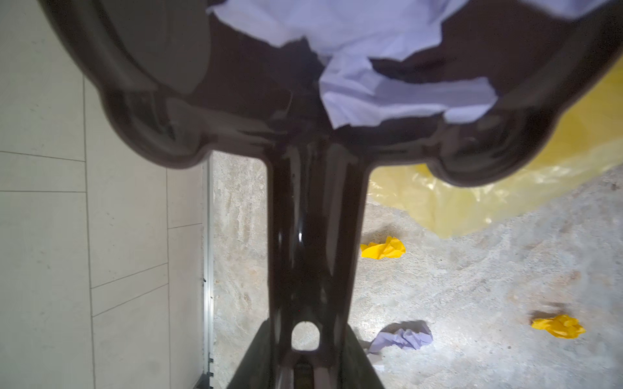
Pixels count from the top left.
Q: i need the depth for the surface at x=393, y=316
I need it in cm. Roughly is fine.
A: I'd estimate 35 centimeters.
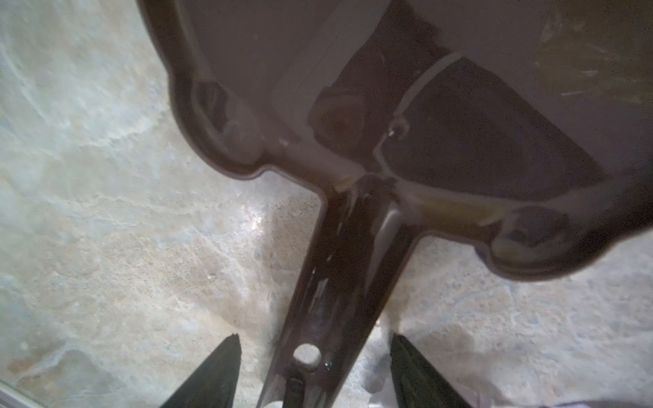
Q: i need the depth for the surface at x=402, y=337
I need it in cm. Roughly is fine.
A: I'd estimate 9 centimeters.
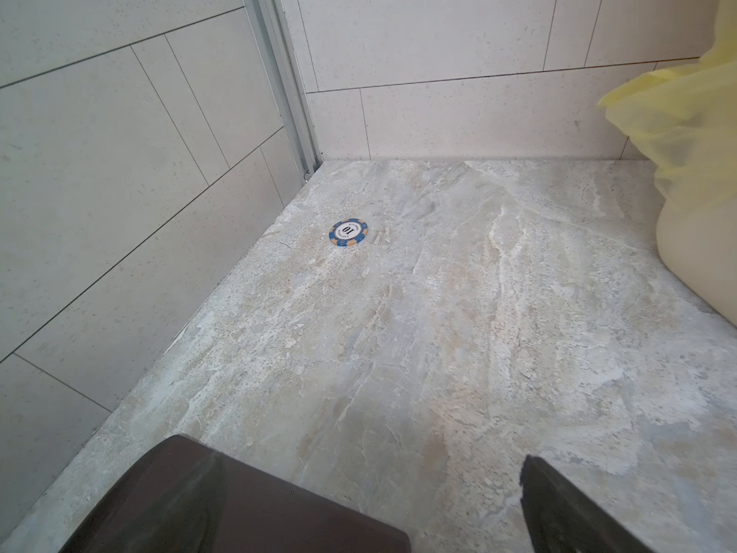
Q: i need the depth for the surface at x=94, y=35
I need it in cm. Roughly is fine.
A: I'd estimate 25 centimeters.
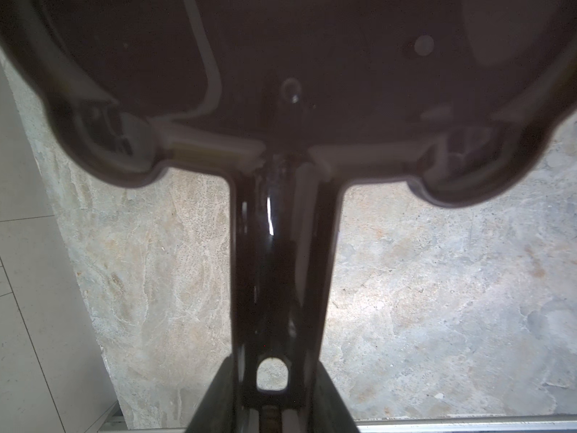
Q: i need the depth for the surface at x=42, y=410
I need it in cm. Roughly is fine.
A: I'd estimate 30 centimeters.
